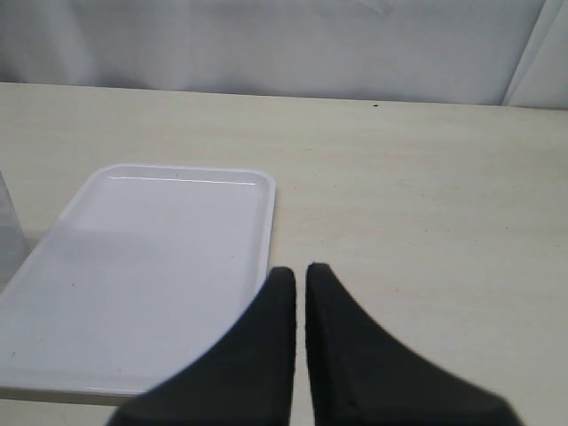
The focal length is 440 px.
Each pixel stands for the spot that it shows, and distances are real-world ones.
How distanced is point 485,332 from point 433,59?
0.452 m

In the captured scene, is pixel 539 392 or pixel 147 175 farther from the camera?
pixel 147 175

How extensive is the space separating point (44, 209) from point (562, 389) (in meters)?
0.484

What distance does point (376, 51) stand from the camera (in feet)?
2.184

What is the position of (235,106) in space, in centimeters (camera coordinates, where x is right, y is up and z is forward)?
(-7.4, 13.9, 68.7)

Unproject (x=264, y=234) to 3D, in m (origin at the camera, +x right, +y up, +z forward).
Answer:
(-0.017, -0.039, 0.418)

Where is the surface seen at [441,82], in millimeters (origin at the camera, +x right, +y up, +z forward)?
(248, 174, 688)

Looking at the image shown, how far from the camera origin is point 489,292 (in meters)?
0.381

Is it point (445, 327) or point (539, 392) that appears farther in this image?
point (445, 327)

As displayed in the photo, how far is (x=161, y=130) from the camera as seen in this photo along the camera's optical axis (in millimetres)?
612

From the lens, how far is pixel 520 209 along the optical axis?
481 mm

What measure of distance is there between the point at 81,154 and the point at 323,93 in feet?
1.239

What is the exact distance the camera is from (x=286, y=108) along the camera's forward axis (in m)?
0.686

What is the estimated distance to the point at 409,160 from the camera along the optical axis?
1.852 feet

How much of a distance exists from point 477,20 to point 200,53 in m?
0.412

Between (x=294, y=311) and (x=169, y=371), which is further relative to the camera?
(x=169, y=371)

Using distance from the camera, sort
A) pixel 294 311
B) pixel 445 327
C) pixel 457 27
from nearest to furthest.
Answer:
pixel 294 311, pixel 445 327, pixel 457 27

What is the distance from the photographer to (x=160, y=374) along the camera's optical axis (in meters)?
0.308

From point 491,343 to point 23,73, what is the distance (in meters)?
0.799

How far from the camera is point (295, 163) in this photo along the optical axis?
1.799 ft

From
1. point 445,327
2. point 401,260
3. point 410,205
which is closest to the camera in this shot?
point 445,327

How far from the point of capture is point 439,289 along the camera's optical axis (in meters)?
0.382

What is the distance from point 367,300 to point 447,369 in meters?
0.079
